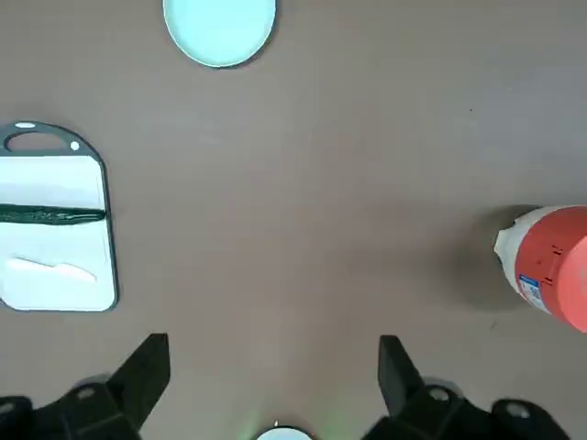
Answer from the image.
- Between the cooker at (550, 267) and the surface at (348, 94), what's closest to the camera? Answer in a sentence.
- The cooker at (550, 267) is nearer.
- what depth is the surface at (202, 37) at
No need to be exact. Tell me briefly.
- About 60 centimeters from the camera.
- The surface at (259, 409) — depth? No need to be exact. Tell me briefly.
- Maybe 73 centimeters.
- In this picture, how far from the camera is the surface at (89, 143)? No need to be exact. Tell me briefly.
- Around 65 centimeters.
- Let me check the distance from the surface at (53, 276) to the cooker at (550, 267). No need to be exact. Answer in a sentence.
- It's about 86 centimeters.
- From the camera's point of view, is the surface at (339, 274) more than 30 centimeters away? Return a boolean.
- True
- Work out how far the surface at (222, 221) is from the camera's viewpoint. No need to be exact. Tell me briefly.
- Maybe 66 centimeters.
